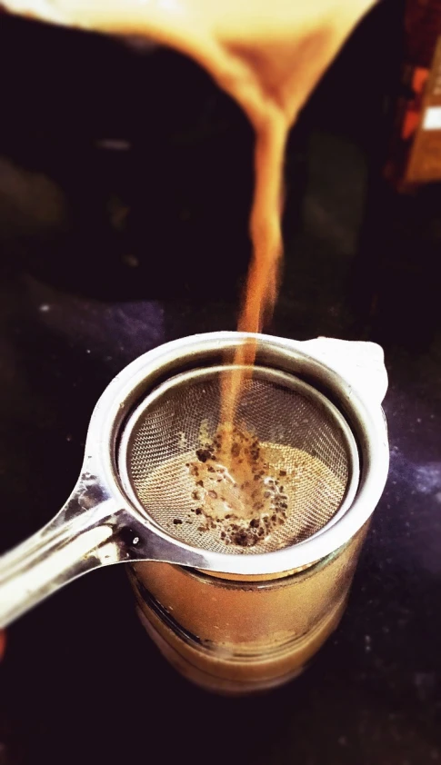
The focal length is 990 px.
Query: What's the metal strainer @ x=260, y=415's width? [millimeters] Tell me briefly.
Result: It's about 61 millimeters across.
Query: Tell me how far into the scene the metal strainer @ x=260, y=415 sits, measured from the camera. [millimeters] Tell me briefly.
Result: It's about 273 millimeters away.
